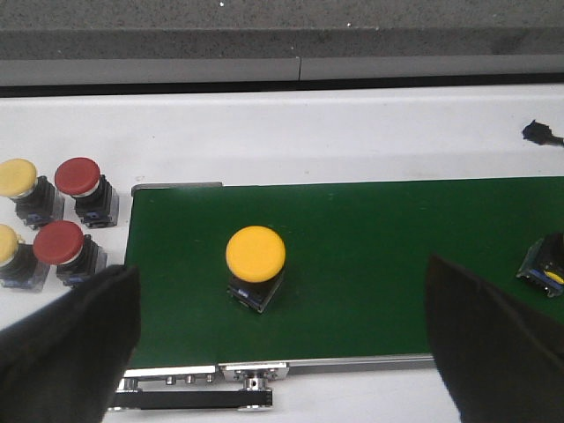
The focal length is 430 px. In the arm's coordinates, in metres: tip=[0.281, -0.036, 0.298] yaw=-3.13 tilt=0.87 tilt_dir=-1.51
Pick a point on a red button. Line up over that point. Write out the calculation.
Red button: at (59, 240)
Going straight down, the gripper lands at: (285, 400)
Gap right in the image ≈ -0.182 m
Gap up in the image ≈ 0.107 m
Image right, in the arm's axes = (cos(yaw), sin(yaw)) = (cos(-3.13), sin(-3.13)) = (-1.000, -0.012)
Image up, in the arm's axes = (-sin(yaw), cos(yaw)) = (0.012, -1.000)
Move = gap right × image right + gap up × image up = -0.182 × (-1.000, -0.012) + 0.107 × (0.012, -1.000) = (0.183, -0.105) m
Goal = tip + move = (0.281, -0.036) + (0.183, -0.105) = (0.464, -0.141) m
Distance to move = √(0.183² + (-0.105)²) = 0.211 m
Lined up already (within 0.02 m)? 0.211 ≥ 0.02, so no
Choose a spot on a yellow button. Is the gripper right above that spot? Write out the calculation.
Yellow button: at (256, 253)
Going straight down, the gripper lands at: (285, 400)
Gap right in the image ≈ -0.020 m
Gap up in the image ≈ 0.078 m
Image right, in the arm's axes = (cos(yaw), sin(yaw)) = (cos(-3.13), sin(-3.13)) = (-1.000, -0.012)
Image up, in the arm's axes = (-sin(yaw), cos(yaw)) = (0.012, -1.000)
Move = gap right × image right + gap up × image up = -0.020 × (-1.000, -0.012) + 0.078 × (0.012, -1.000) = (0.021, -0.078) m
Goal = tip + move = (0.281, -0.036) + (0.021, -0.078) = (0.302, -0.114) m
Distance to move = √(0.021² + (-0.078)²) = 0.081 m
Lined up (within 0.02 m)? 0.081 ≥ 0.02, so no
